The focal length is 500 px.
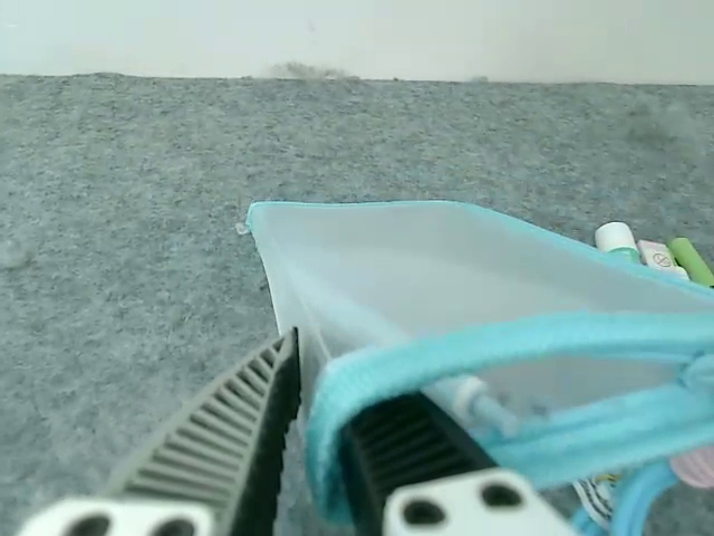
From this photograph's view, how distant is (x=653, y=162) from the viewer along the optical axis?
15.98 inches

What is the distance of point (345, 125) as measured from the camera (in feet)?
1.347

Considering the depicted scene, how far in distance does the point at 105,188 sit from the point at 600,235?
0.316 metres

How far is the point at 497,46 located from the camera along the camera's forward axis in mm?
459

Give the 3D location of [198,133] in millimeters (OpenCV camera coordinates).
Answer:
(-118, -102, 379)

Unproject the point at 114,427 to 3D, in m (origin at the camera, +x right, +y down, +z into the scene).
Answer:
(-0.102, 0.067, 0.214)

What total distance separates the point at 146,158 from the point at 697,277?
358 millimetres

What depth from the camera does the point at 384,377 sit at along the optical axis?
3.93 inches

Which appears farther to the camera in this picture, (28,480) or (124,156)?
(124,156)

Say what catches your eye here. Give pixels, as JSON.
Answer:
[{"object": "pouch", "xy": [446, 269]}]

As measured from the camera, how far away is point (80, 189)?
32.1 centimetres

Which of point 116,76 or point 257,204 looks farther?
point 116,76

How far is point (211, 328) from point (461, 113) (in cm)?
29.7

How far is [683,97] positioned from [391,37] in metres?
0.292

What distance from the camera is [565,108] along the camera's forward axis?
45.5 cm

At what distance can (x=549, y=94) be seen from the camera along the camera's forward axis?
18.66 inches

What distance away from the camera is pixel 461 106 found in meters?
0.446
